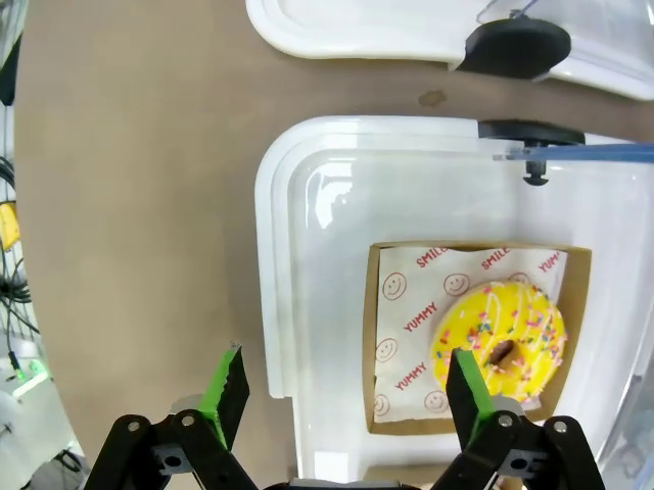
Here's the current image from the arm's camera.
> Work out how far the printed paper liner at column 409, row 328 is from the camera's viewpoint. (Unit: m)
about 0.238 metres
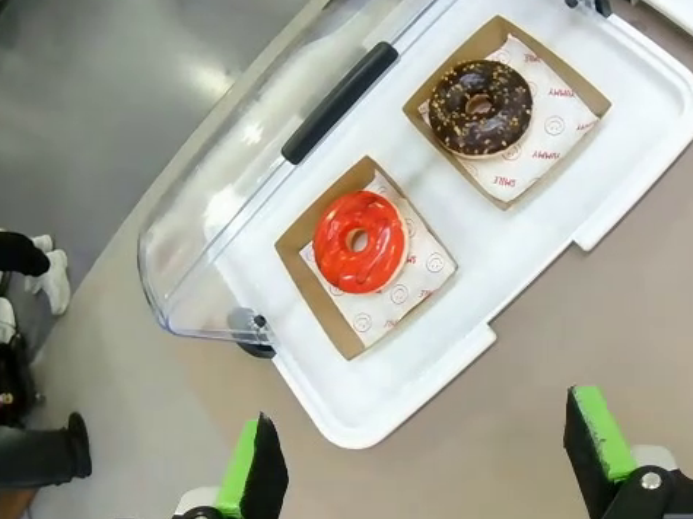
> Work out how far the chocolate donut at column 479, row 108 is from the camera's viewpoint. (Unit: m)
about 0.443 metres
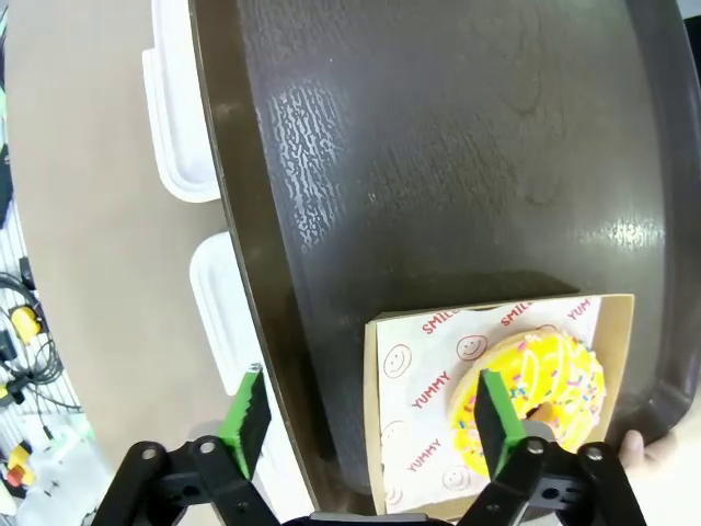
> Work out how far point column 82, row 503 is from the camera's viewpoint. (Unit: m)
about 0.517 metres
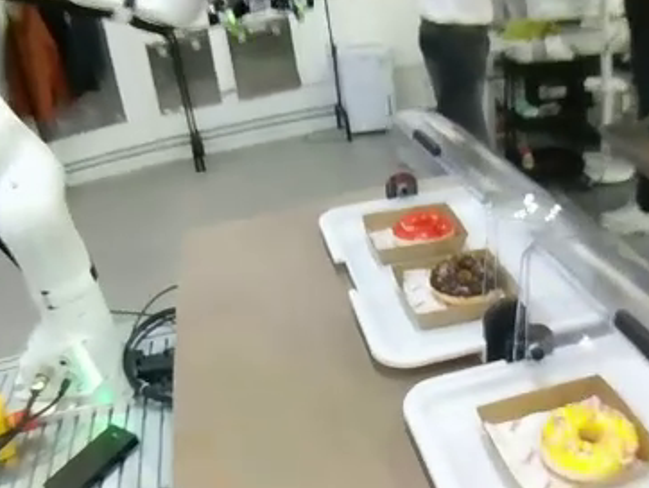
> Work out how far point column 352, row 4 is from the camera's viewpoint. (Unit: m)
about 4.352 metres
